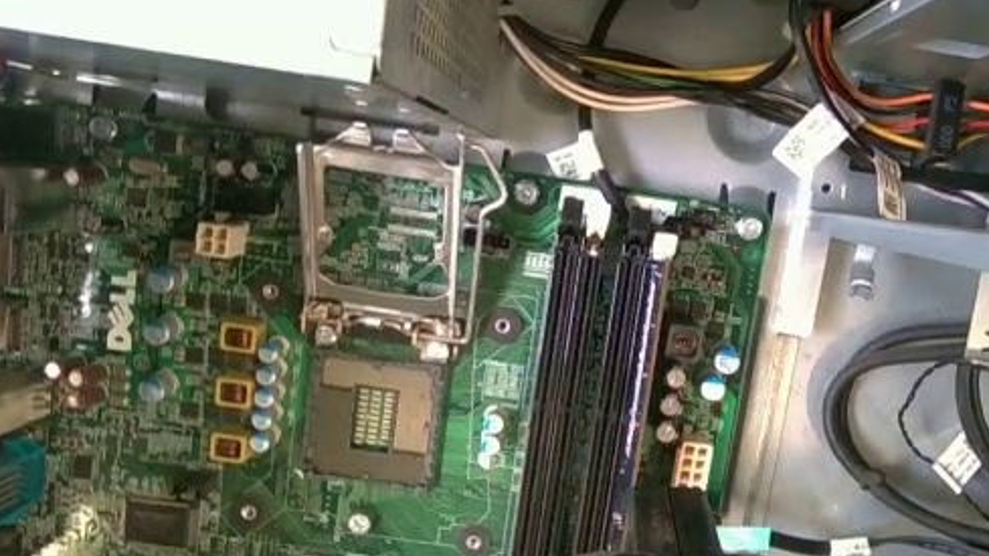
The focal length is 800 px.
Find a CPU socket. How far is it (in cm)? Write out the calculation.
Position in the image: (375, 407)
Edges: (307, 412), (440, 426)
Apparent size = √((440 − 307)² + (426 − 412)²) = 134 px
Physical size ≈ 4.3 cm
Distance from the camera = focal length × physical size / apparent size = 800 × 4.3 / 134 = 25.7 cm
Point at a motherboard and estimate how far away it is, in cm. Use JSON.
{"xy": [294, 385], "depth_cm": 25.8}
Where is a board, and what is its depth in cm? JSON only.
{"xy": [146, 516], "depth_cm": 26.1}
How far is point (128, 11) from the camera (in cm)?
10.7
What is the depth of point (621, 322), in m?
0.26
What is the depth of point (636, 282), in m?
0.25
